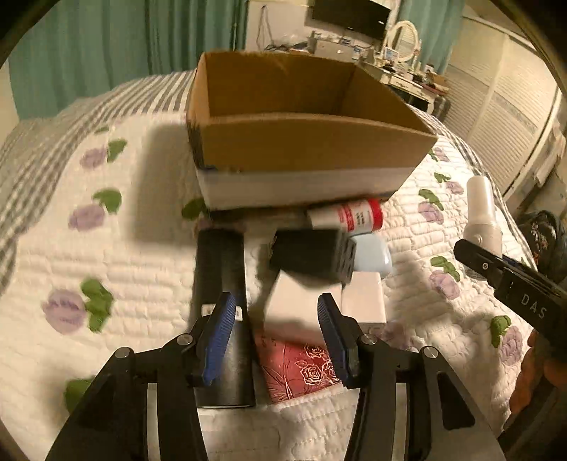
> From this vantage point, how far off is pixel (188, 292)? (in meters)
Close to 0.160 meters.
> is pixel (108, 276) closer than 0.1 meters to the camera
no
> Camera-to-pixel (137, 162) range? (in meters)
Looks like 0.206 meters.
